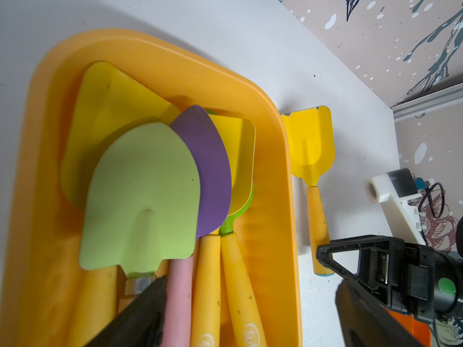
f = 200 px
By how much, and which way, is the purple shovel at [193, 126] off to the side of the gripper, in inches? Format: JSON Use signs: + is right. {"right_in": -1.9}
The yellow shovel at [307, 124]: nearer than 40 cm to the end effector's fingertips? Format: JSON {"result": true}
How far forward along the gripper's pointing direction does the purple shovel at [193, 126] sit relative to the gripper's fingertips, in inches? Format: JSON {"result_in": 3.6}
